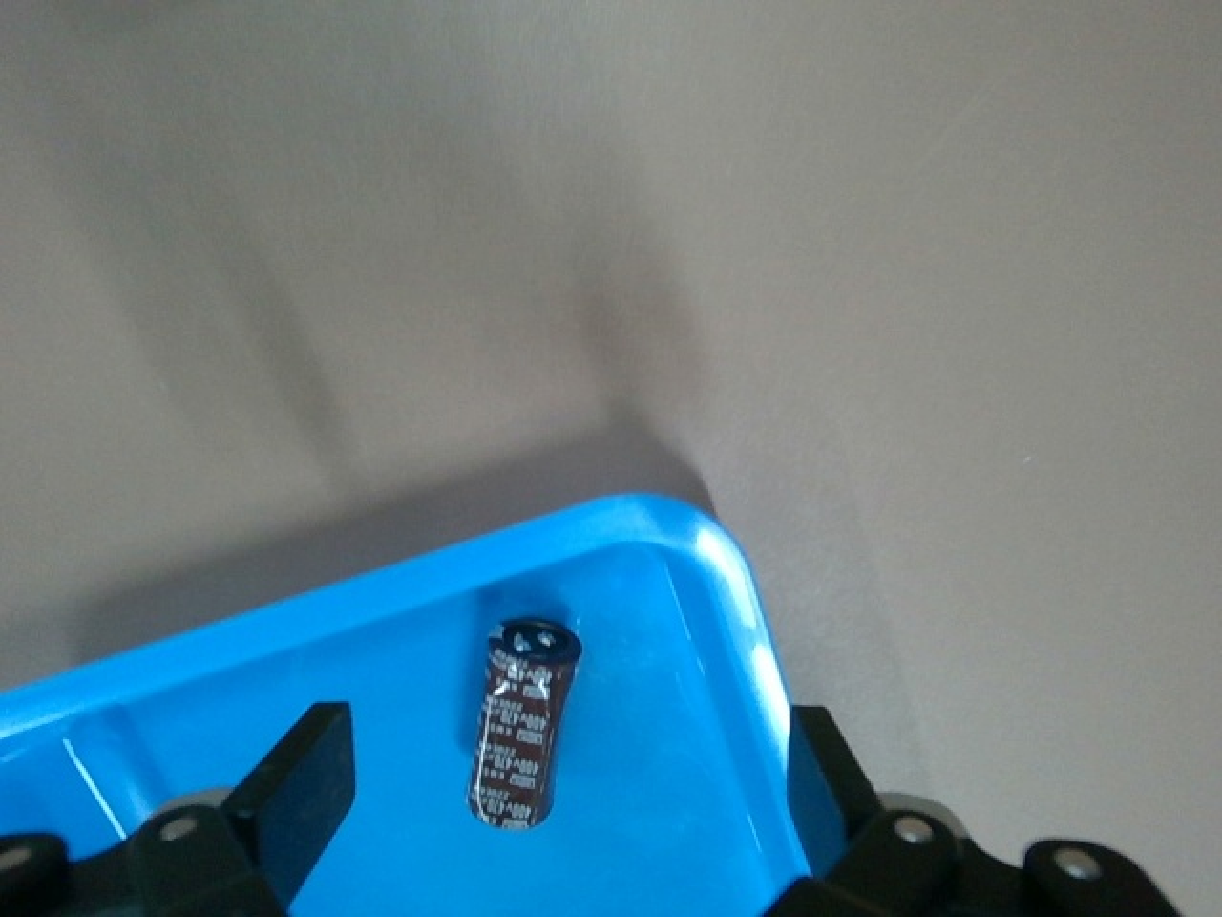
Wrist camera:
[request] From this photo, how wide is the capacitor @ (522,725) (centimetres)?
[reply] ~2.5 cm.
